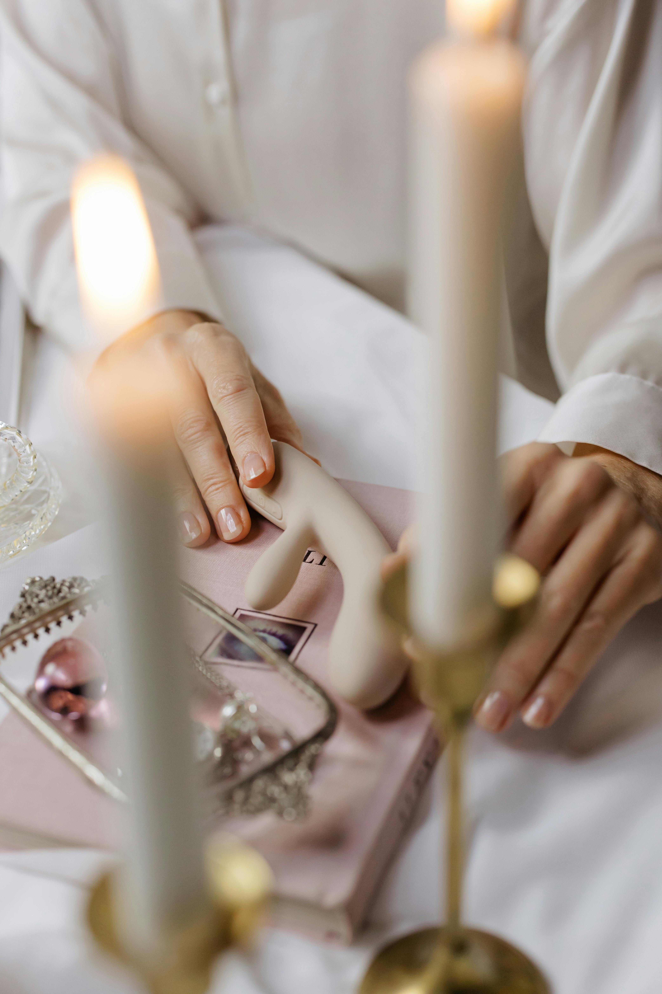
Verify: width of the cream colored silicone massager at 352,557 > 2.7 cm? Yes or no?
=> yes
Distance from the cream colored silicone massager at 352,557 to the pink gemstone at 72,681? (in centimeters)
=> 13.7
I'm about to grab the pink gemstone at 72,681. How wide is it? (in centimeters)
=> 2.9
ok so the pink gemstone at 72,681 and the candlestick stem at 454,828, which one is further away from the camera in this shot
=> pink gemstone
